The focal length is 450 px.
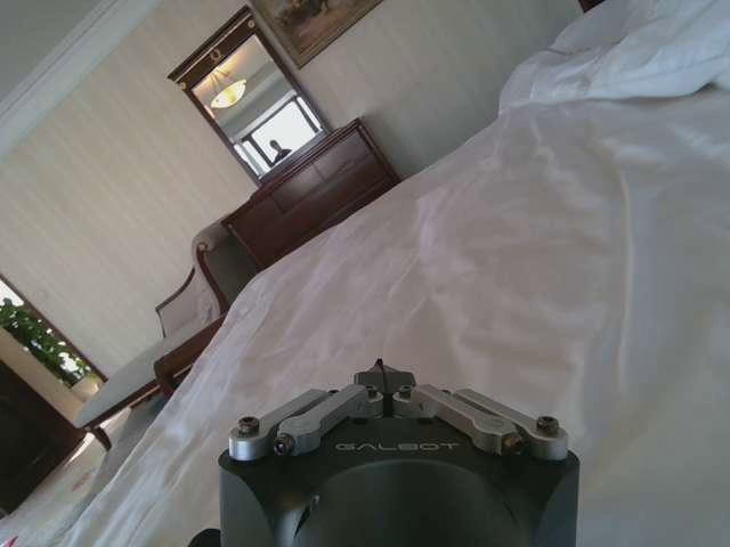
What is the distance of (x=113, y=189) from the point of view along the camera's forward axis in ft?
11.527

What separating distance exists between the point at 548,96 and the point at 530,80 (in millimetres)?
171

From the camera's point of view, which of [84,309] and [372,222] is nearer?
[372,222]

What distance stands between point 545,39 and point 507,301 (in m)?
3.165

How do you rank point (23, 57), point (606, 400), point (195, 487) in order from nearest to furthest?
point (606, 400) → point (195, 487) → point (23, 57)

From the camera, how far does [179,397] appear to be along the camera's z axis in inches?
37.37

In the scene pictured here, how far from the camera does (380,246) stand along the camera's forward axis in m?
0.882

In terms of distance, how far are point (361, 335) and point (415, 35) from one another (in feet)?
9.804

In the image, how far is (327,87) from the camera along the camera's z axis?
124.14 inches

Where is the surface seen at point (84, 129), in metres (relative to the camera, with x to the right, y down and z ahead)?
(-2.087, -1.125, 3.361)

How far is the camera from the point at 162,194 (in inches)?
138.03

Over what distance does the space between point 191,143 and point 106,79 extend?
28.65 inches

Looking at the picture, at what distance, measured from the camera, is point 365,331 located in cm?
58.2

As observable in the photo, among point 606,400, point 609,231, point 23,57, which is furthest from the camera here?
point 23,57

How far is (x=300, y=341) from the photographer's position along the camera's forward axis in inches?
28.60

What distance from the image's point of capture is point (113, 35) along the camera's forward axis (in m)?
3.088

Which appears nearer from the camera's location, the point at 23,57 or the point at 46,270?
the point at 23,57

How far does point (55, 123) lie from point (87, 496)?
105.91 inches

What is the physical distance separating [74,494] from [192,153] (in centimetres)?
259.6

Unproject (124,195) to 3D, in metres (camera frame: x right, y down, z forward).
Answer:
(-1.867, -0.651, 3.528)

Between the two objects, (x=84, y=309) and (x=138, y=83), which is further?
(x=84, y=309)

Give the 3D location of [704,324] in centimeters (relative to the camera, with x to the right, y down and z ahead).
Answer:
(22.1, 3.0, 28.5)

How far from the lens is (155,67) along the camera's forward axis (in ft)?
10.416
